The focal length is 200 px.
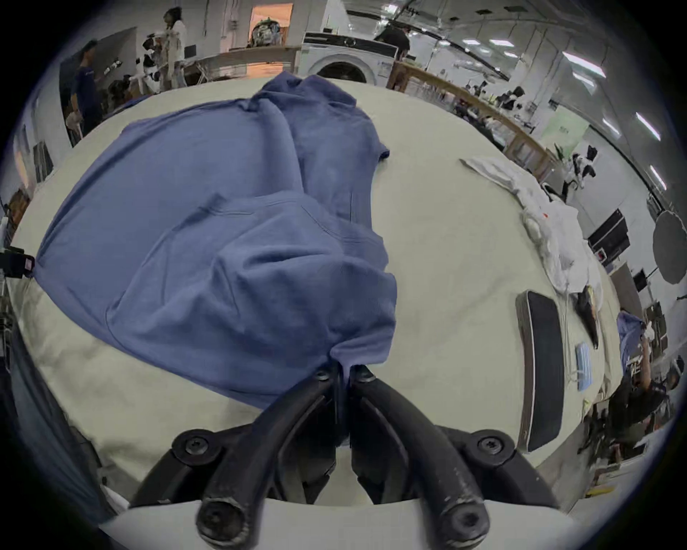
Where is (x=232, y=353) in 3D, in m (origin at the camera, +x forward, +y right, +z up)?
(0.093, -0.059, -0.041)

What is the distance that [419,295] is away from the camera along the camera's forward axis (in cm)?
14.4

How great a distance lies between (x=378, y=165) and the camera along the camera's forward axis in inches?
8.71

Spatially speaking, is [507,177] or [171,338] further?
[507,177]

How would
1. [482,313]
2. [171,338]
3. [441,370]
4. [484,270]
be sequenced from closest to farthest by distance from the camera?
[171,338] → [441,370] → [482,313] → [484,270]

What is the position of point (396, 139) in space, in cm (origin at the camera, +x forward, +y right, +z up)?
(27.7, 8.6, 22.0)

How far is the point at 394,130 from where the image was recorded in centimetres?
30.2

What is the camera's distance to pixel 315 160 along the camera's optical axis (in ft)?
0.65

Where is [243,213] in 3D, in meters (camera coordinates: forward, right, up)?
(0.133, -0.073, 0.045)

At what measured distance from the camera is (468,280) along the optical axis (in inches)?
6.28

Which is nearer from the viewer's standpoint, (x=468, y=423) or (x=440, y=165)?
(x=468, y=423)

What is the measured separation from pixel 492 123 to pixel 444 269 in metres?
4.45

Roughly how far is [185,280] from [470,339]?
20.7 cm

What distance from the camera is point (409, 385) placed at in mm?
110

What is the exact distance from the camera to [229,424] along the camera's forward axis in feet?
0.27

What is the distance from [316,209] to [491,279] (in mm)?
175

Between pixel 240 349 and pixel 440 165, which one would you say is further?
pixel 440 165

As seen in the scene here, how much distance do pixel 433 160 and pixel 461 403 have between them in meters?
0.32

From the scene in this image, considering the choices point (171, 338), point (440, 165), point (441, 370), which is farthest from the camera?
point (440, 165)

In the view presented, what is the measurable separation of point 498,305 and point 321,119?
34.1 centimetres

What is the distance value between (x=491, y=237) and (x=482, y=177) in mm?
178

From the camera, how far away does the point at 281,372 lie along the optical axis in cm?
9.5

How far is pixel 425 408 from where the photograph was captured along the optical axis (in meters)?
0.10
